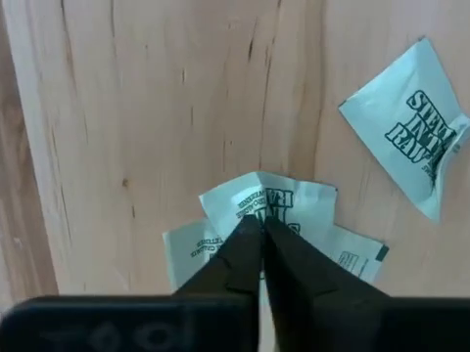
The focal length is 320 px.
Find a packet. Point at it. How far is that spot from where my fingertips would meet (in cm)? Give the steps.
Where the fingertips would meet: at (265, 234), depth ≈ 11.0 cm
Packet: at (410, 122), depth ≈ 11.4 cm
Forward = object depth - fingertip depth = 11.4 - 11.0 = 0.4 cm
Right of the fingertips ≈ 5.3 cm
Down from the fingertips ≈ -3.9 cm
Straight-line distance = √(forward² + right² + down²) = √(0.4² + 5.3² + (-3.9)²) = 6.6 cm
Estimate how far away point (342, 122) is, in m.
0.116
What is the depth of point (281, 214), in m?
0.119
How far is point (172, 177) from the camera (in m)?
0.118
